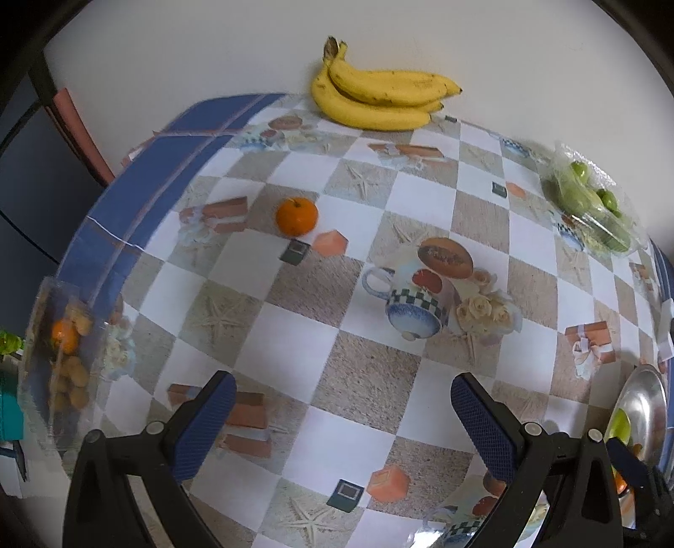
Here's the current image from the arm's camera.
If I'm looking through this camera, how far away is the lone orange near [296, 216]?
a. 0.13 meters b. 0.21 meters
b.
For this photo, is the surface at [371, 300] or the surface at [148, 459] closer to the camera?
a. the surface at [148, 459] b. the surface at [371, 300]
a.
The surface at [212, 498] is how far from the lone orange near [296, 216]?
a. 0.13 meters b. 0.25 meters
b.
